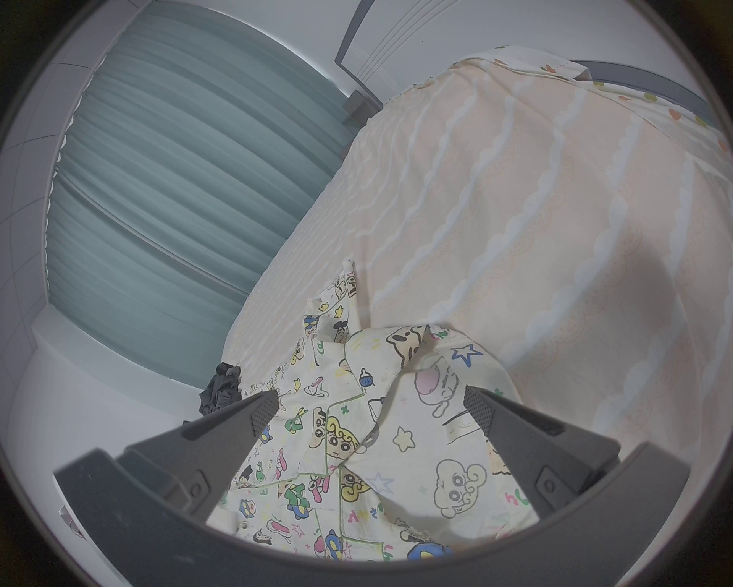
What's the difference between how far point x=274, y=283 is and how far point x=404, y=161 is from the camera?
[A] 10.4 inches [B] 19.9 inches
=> [B]
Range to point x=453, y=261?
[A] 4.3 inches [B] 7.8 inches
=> [B]
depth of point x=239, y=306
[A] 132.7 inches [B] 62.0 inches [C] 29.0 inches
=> [B]
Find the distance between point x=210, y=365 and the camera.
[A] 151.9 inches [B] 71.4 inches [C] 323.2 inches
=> [B]
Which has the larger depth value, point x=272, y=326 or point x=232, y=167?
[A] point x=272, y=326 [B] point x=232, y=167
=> [B]
